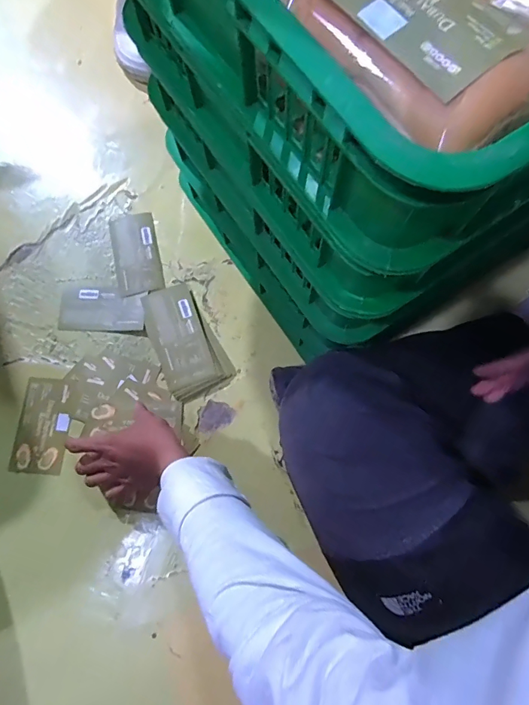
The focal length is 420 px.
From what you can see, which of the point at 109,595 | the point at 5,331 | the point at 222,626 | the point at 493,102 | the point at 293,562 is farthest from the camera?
the point at 5,331

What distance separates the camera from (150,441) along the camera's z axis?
48.6 cm

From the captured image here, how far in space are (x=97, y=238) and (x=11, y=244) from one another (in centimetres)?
13.4

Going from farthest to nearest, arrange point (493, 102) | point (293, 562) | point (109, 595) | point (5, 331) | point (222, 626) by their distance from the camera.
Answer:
point (5, 331)
point (109, 595)
point (293, 562)
point (222, 626)
point (493, 102)

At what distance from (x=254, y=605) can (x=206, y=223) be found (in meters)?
0.520

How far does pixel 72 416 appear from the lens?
1.918ft

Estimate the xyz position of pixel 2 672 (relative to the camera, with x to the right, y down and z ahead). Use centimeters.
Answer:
(-32.3, 39.4, 51.9)

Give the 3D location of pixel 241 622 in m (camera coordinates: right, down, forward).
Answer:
(-0.017, 0.197, 0.307)

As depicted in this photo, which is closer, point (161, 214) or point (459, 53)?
point (459, 53)

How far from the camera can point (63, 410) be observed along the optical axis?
58.8cm

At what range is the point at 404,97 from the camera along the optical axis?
8.90 inches

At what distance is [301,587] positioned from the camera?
1.052ft

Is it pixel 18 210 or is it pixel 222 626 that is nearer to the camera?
pixel 222 626

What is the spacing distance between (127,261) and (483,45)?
536 mm

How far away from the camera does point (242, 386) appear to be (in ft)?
1.943

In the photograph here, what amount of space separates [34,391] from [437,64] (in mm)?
598

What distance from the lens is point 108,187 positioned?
67.3cm

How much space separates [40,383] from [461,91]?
1.952 ft

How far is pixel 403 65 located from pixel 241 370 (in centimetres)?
43.1

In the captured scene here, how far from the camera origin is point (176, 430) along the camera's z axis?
574mm

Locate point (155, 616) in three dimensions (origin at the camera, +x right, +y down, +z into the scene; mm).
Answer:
(-137, 331, 529)

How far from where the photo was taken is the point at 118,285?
2.085ft

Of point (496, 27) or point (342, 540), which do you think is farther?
point (342, 540)
